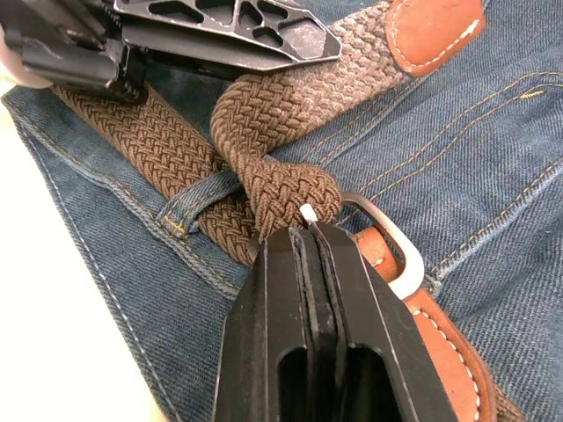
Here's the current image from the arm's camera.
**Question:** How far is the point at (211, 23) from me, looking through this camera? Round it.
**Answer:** 11 centimeters

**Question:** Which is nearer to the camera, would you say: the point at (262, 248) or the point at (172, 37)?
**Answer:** the point at (262, 248)

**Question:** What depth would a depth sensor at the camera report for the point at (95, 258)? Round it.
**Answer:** 11 centimeters

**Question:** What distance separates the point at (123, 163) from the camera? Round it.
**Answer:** 13 centimeters

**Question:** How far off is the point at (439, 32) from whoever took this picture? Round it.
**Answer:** 13 centimeters

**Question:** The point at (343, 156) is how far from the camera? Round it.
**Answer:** 13 centimeters

